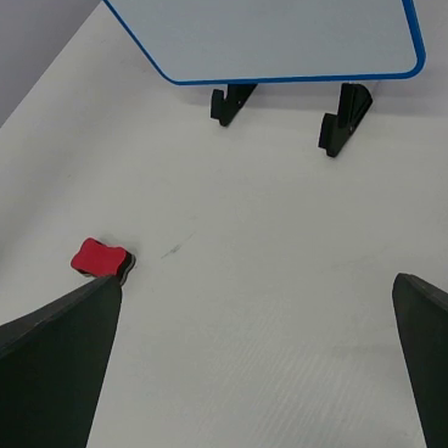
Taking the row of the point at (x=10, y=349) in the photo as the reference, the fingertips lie above it.
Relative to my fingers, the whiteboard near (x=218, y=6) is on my left.
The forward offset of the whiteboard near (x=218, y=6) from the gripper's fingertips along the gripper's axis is 32.6 cm.
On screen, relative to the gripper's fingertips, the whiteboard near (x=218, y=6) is higher.
